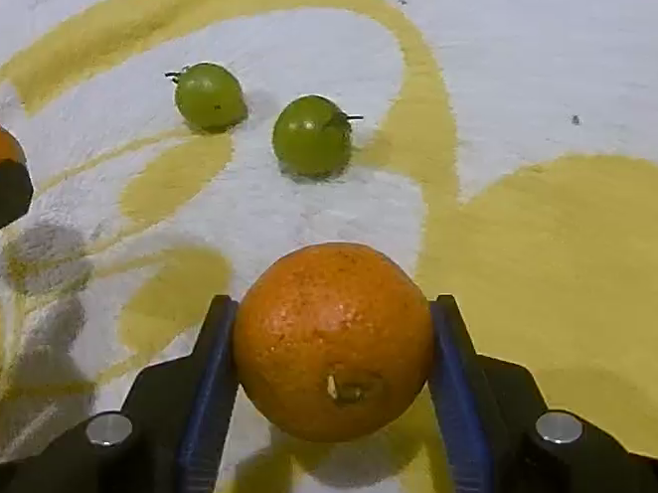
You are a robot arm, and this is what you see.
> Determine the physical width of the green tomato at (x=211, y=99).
~3.0 cm
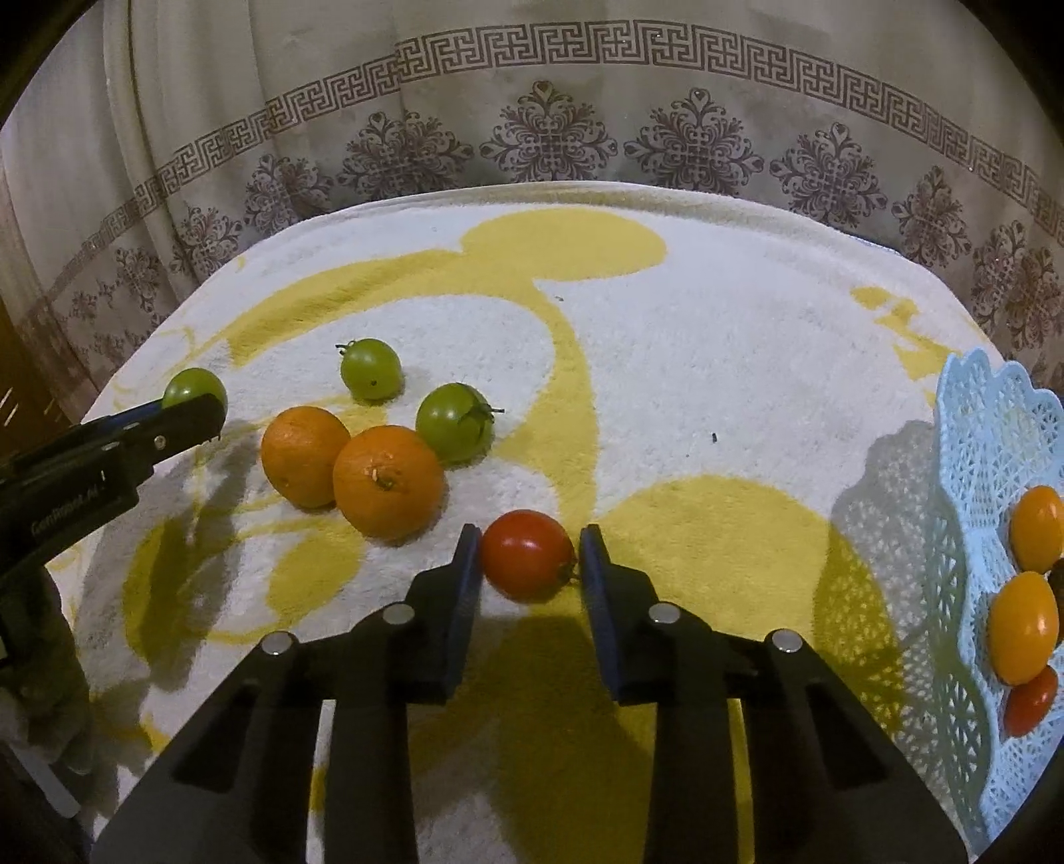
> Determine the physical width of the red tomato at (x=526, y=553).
~2.8 cm
